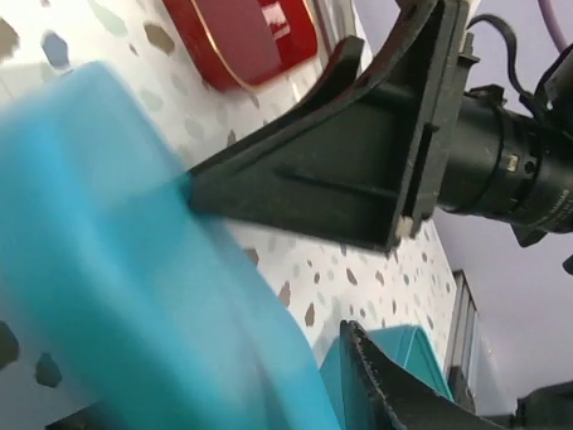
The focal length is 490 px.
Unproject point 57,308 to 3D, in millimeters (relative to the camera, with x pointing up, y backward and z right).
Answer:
(-12, -61, -28)

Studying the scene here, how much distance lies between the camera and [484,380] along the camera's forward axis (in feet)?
2.23

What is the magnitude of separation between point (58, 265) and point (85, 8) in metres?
0.20

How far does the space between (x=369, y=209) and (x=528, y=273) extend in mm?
598

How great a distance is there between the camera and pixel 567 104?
220 millimetres

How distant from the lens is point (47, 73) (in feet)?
0.66

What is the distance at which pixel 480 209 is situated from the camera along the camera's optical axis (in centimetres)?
23.8

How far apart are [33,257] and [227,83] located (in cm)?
24.6

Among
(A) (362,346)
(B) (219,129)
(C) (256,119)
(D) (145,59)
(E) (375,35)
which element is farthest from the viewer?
(E) (375,35)

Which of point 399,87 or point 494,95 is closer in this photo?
point 399,87

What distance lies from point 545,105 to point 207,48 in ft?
0.58

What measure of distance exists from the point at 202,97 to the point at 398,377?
22.8 centimetres

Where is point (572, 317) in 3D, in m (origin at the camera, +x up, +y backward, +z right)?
(-0.151, -0.694, 0.425)

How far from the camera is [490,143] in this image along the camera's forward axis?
0.727ft

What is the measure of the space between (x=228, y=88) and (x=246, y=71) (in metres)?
0.04

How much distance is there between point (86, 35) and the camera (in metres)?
0.23

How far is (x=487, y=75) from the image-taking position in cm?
61.0

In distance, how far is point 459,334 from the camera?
24.90 inches

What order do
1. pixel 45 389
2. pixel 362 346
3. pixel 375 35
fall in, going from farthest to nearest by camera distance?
1. pixel 375 35
2. pixel 45 389
3. pixel 362 346

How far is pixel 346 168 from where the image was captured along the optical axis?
0.640 feet

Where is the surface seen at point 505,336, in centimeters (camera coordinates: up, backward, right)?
(-19.1, -74.6, 34.7)

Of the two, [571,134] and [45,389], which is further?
[571,134]

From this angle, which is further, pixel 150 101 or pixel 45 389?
pixel 150 101
